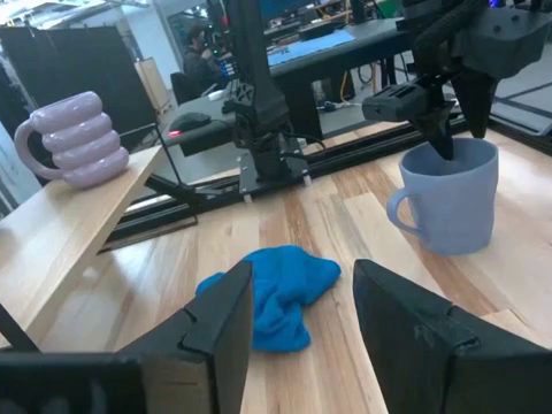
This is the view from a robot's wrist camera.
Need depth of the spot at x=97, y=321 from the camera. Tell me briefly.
47.5 centimeters or so.
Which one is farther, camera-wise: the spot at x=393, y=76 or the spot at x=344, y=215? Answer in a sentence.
I think the spot at x=393, y=76.
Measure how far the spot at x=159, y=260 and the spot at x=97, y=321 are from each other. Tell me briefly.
Estimated: 12.5 centimeters.
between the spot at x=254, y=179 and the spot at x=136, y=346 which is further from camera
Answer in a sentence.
The spot at x=254, y=179, it's more distant.
